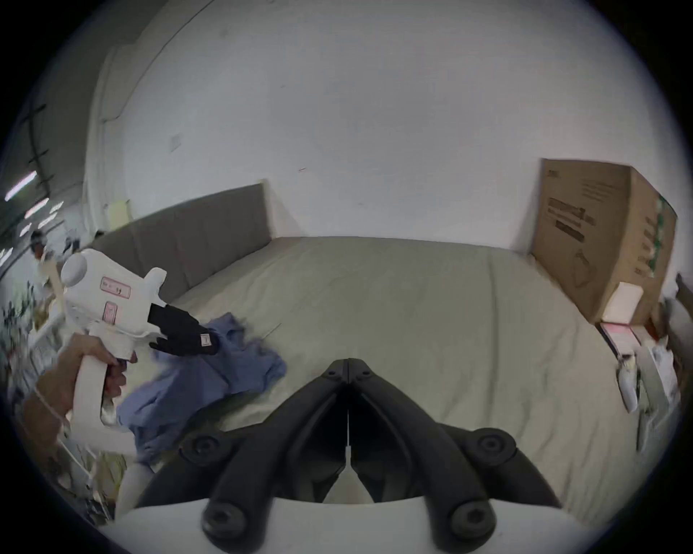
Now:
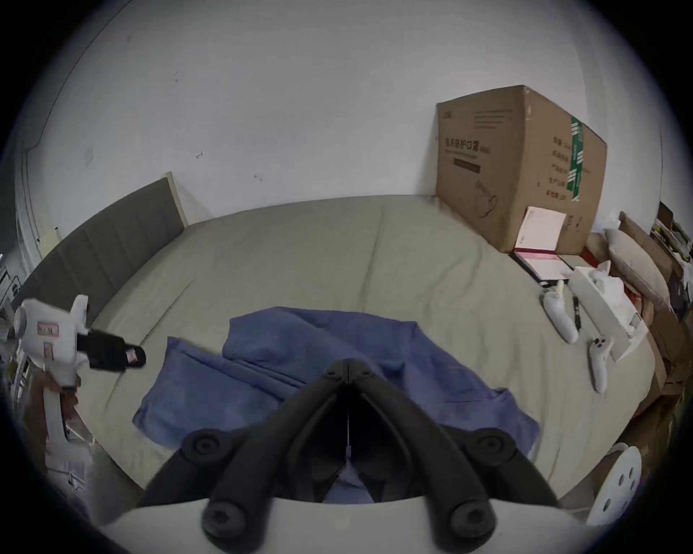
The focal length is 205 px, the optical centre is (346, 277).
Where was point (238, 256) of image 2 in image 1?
[352, 290]
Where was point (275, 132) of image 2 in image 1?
[387, 163]
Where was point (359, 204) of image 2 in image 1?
[465, 253]
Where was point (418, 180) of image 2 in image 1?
[515, 235]
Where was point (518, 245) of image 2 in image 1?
[604, 317]
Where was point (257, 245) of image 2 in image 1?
[372, 281]
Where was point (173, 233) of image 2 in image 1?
[261, 242]
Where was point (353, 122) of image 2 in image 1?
[465, 166]
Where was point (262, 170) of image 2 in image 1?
[368, 198]
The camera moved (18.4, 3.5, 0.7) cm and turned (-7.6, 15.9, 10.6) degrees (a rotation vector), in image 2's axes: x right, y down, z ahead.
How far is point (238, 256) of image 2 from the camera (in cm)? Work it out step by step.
In image 1: (352, 290)
Lens distortion: too large to triangulate
Depth by eye ~ 57.6 cm
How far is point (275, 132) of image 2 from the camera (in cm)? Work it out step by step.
In image 1: (387, 163)
Lens distortion: too large to triangulate
Depth by eye ~ 78.1 cm
